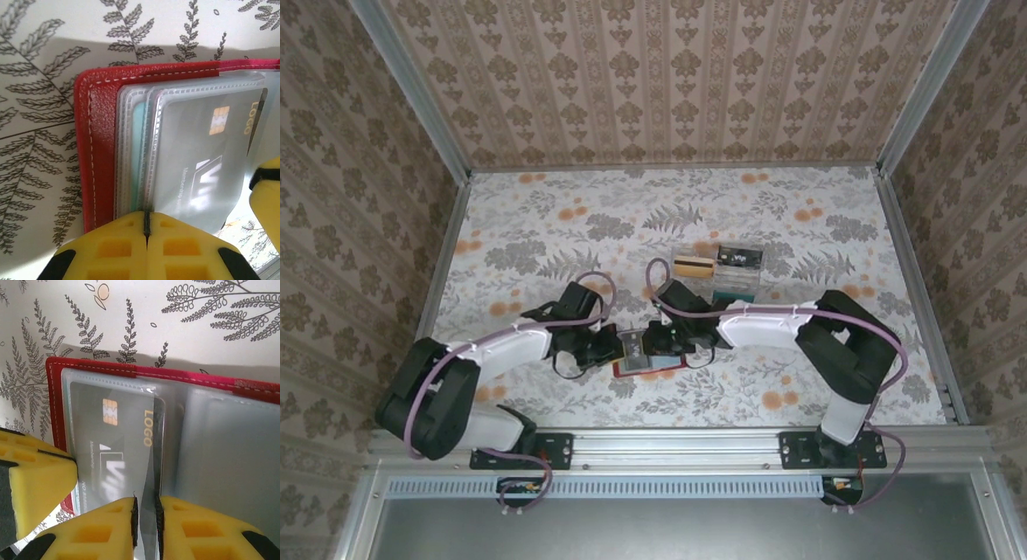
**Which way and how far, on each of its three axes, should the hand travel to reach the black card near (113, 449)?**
Left by 0.016 m, up by 0.009 m and forward by 0.029 m.

